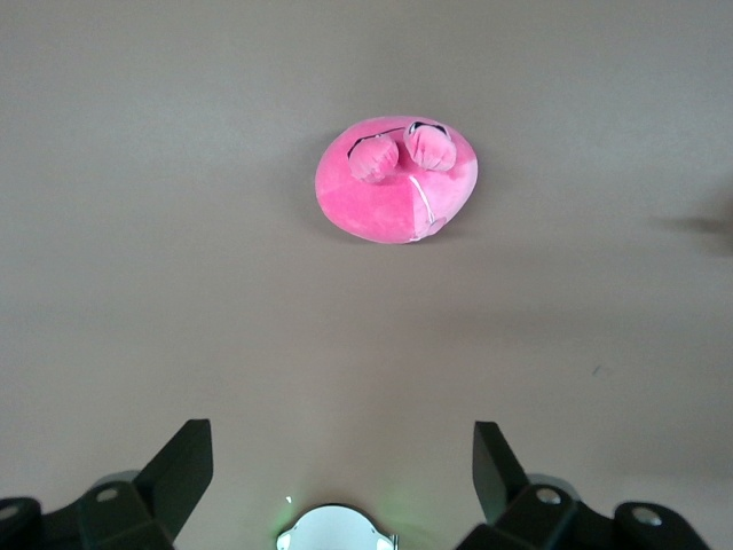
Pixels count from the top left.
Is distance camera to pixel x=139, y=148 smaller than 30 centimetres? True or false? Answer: False
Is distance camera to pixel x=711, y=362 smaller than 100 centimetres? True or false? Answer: True
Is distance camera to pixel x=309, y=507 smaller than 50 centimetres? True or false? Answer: False
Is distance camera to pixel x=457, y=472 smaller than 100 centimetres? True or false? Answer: True
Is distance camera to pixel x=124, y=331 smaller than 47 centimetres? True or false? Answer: False
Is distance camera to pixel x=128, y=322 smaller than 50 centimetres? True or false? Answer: False
